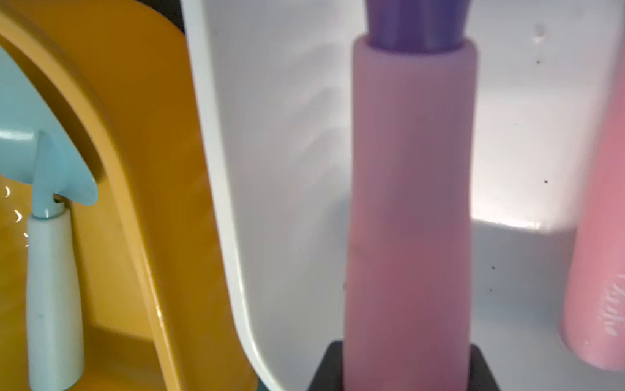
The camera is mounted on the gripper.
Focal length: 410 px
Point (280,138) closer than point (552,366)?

Yes.

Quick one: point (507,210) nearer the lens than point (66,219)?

Yes.

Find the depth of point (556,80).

12.1 centimetres.

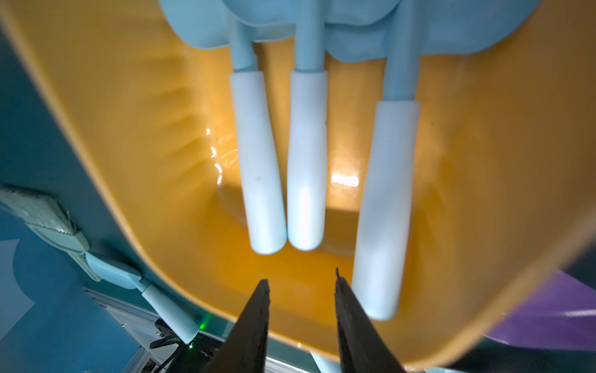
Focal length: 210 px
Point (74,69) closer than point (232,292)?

Yes.

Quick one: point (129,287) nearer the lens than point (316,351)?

No.

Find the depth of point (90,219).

27.4 centimetres.

